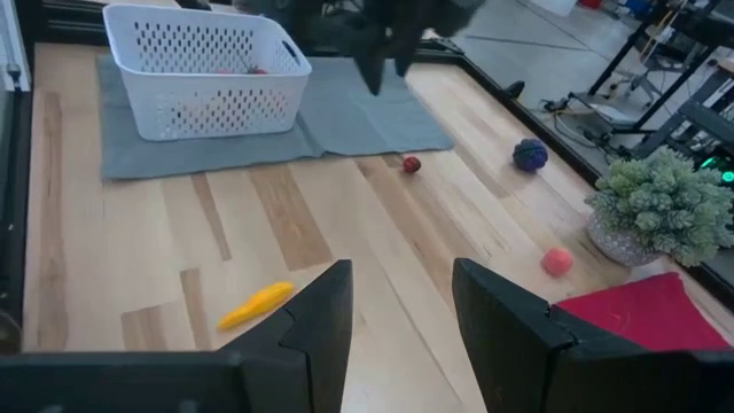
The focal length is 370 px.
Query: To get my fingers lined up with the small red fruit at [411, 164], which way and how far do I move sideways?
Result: 44 mm to the right
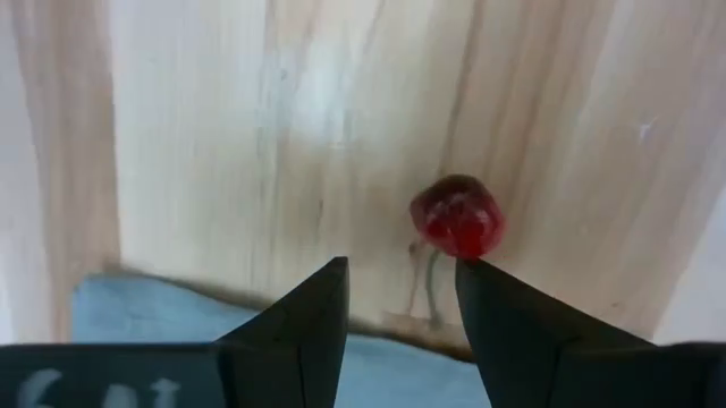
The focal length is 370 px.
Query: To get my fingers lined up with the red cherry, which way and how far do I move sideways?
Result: 14 mm to the right
